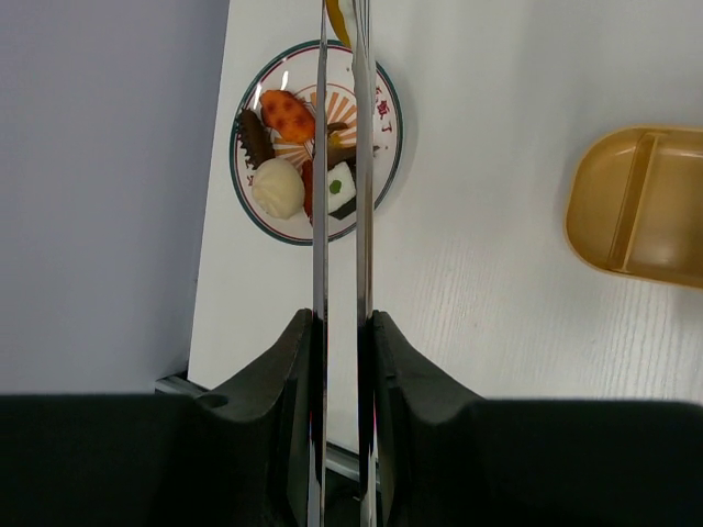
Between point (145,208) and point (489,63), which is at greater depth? point (145,208)
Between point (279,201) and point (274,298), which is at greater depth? point (274,298)
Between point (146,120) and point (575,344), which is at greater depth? point (146,120)
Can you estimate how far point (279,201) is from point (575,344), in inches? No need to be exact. 11
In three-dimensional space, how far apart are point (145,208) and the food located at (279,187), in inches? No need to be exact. 8
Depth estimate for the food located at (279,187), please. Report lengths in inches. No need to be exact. 16
